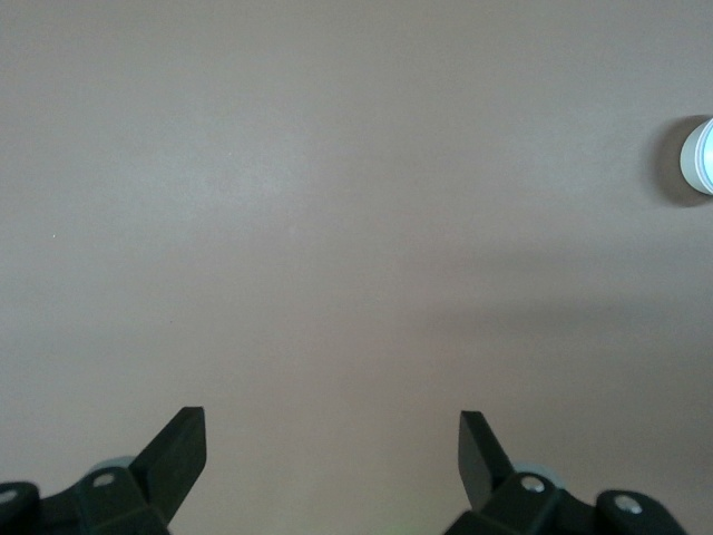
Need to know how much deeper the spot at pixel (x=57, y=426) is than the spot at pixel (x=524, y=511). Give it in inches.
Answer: Roughly 22.0 inches.
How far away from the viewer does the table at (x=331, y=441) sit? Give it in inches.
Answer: Roughly 25.2 inches.
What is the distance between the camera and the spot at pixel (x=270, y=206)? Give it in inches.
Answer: Roughly 23.7 inches.
